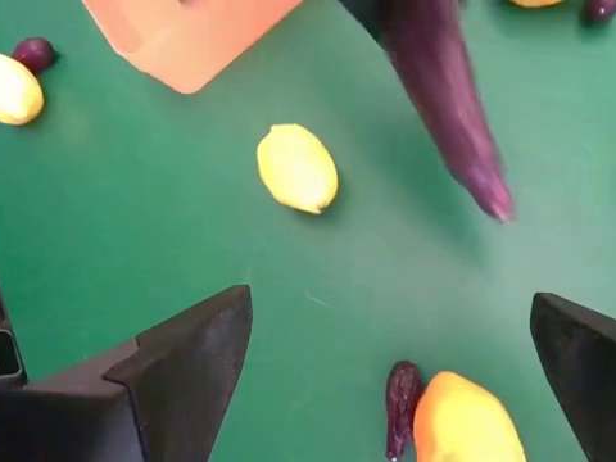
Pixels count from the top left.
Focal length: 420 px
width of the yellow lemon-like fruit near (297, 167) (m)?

Looks like 0.063 m.

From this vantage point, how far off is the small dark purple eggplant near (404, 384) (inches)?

9.8 in from the camera.

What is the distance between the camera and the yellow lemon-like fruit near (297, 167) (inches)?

The depth is 10.7 in.

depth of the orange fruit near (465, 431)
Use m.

0.206 m from the camera.

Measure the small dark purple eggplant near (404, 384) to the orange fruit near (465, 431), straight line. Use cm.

5.1 cm or so.

